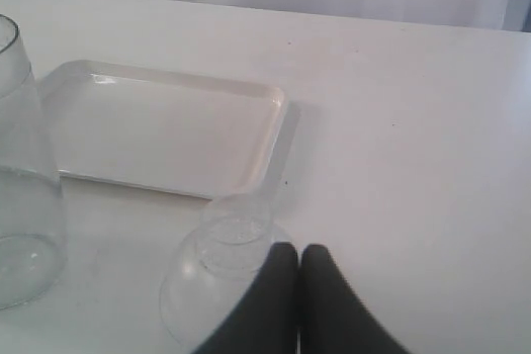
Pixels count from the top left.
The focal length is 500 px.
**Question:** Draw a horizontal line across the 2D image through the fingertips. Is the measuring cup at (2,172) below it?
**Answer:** No.

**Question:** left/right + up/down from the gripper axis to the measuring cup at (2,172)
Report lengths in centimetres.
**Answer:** Left: 15.1 cm; down: 2.2 cm.

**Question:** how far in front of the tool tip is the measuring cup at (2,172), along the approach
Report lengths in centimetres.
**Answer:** Approx. 14.4 cm.

